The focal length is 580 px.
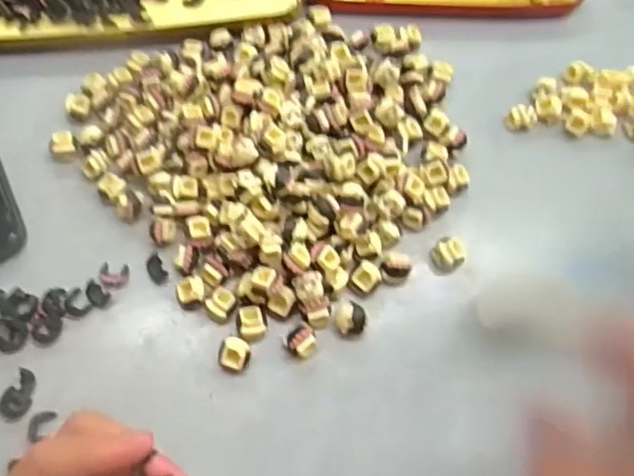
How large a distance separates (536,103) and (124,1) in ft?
0.91

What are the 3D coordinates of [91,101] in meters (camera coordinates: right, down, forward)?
(-0.142, -0.085, 0.340)

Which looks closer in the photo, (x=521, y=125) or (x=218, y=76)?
(x=218, y=76)

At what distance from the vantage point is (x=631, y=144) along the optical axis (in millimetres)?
386

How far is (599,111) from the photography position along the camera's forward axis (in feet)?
1.25

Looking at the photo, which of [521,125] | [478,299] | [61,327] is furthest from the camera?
[521,125]

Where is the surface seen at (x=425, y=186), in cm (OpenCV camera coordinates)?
(6.0, -3.1, 34.3)

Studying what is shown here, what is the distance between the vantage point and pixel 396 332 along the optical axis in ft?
1.08

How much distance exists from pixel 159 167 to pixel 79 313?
0.300ft

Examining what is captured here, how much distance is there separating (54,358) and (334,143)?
0.19 metres

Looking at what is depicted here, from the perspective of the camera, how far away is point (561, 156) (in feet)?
1.27

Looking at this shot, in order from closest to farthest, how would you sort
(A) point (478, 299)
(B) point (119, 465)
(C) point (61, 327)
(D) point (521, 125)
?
(B) point (119, 465) < (C) point (61, 327) < (A) point (478, 299) < (D) point (521, 125)

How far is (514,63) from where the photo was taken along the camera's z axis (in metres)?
0.41

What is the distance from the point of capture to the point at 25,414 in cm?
28.8

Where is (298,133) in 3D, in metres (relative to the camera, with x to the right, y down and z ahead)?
(-0.012, -0.062, 0.336)

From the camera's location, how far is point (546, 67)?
407 millimetres

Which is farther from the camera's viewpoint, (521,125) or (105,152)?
(521,125)

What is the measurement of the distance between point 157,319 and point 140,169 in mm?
84

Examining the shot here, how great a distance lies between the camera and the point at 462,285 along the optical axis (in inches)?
13.58

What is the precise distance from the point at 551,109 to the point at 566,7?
0.299ft

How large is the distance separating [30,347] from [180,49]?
7.89 inches

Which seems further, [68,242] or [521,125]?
[521,125]

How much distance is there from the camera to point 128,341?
0.31 meters
